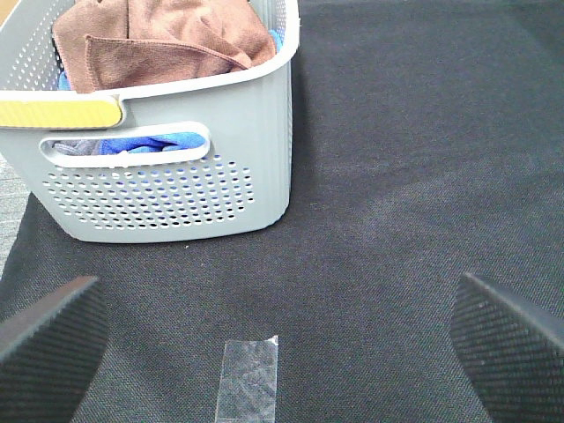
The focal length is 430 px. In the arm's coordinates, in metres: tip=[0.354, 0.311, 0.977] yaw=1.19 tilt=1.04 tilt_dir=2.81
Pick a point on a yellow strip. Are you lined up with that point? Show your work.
Yellow strip: pixel (58, 112)
Where the gripper would land if lowered straight down: below the picture
Gap right in the picture ~ -0.147 m
Gap up in the picture ~ 0.165 m
Picture right, in the arm's axes = (cos(yaw), sin(yaw)) = (cos(1.19), sin(1.19)) = (0.372, 0.928)
Picture up, in the arm's axes = (-sin(yaw), cos(yaw)) = (-0.928, 0.372)
Move = gap right * picture right + gap up * picture up = -0.147 * (0.372, 0.928) + 0.165 * (-0.928, 0.372) = (-0.208, -0.075) m
New position = tip + move = (0.354, 0.311) + (-0.208, -0.075) = (0.146, 0.236) m
Distance to move = sqrt((-0.208)**2 + (-0.075)**2) = 0.221 m
Lined up (within 0.02 m)? 0.221 >= 0.02, so no
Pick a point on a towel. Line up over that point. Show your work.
Towel: pixel (167, 40)
Where the gripper would land if lowered straight down: below the picture
Gap right in the picture ~ -0.131 m
Gap up in the picture ~ 0.375 m
Picture right, in the arm's axes = (cos(yaw), sin(yaw)) = (cos(1.19), sin(1.19)) = (0.372, 0.928)
Picture up, in the arm's axes = (-sin(yaw), cos(yaw)) = (-0.928, 0.372)
Move = gap right * picture right + gap up * picture up = -0.131 * (0.372, 0.928) + 0.375 * (-0.928, 0.372) = (-0.397, 0.018) m
New position = tip + move = (0.354, 0.311) + (-0.397, 0.018) = (-0.043, 0.329) m
Distance to move = sqrt((-0.397)**2 + 0.018**2) = 0.397 m
Lined up to begin with (within 0.02 m)? 0.397 >= 0.02, so no
